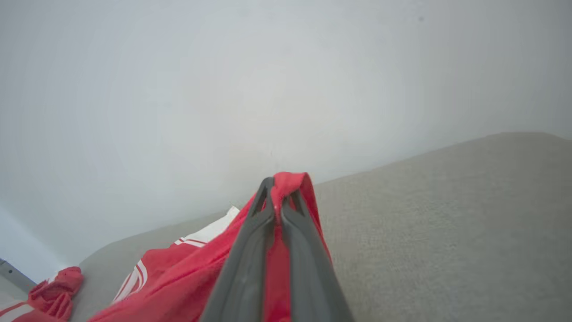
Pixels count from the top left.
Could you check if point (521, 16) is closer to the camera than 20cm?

nope

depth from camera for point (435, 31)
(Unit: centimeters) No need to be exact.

41cm

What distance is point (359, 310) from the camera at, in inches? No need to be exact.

8in

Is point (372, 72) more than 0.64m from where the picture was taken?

nope

